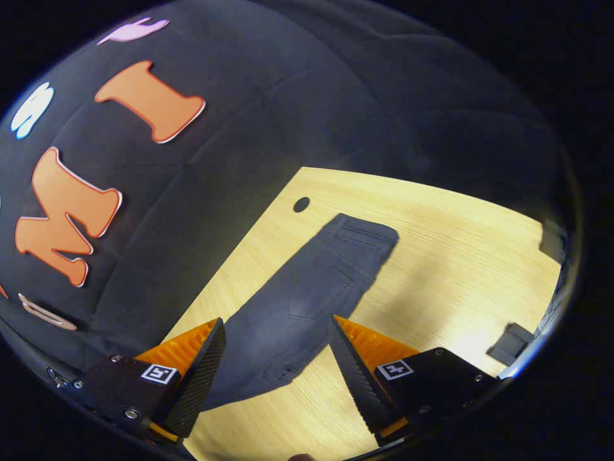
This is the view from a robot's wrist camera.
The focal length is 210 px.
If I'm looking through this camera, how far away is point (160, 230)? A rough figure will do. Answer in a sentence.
Point (160, 230) sits 17 in from the camera.
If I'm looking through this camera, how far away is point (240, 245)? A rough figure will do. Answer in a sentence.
Point (240, 245) sits 25 in from the camera.
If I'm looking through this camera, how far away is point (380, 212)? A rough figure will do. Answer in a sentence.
Point (380, 212) sits 16 in from the camera.
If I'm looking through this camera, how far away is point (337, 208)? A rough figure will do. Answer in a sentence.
Point (337, 208) sits 19 in from the camera.
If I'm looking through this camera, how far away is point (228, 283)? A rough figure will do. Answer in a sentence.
Point (228, 283) sits 22 in from the camera.
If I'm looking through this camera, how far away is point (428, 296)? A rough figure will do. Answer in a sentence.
Point (428, 296) sits 10 in from the camera.
